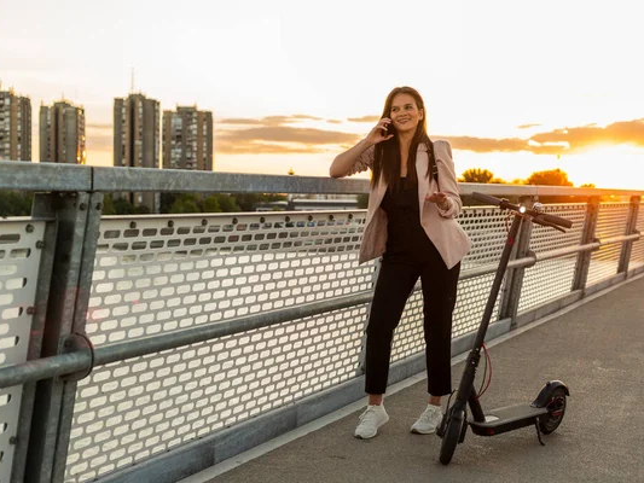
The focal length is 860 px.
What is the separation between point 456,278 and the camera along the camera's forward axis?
471cm

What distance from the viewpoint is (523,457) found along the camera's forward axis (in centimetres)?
441

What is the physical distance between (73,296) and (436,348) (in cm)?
235

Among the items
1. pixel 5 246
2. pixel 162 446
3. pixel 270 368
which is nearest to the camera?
pixel 5 246

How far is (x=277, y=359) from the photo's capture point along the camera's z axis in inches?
182

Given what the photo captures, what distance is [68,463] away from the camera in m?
3.36

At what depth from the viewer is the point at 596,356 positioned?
23.1 feet

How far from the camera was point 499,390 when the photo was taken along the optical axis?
19.0ft

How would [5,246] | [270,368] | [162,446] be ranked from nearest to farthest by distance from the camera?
[5,246]
[162,446]
[270,368]

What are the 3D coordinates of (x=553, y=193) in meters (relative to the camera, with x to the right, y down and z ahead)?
(2.14, -0.44, 7.90)

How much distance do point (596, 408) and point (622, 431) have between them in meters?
0.52

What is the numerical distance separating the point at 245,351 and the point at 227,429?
40cm

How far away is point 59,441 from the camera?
125 inches

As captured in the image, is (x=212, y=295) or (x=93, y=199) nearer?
(x=93, y=199)

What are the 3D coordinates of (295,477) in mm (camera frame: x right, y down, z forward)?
(-123, 1094, 3970)

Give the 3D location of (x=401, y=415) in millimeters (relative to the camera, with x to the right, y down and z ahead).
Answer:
(471, 1032, 5058)

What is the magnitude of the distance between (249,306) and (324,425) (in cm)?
98

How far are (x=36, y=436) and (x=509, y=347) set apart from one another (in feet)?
16.3

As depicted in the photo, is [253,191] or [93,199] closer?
[93,199]

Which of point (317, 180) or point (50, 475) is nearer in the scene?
point (50, 475)

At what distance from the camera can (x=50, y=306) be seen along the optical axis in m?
3.07

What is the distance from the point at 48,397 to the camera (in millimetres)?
3085

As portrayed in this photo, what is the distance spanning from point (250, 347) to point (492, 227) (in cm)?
347
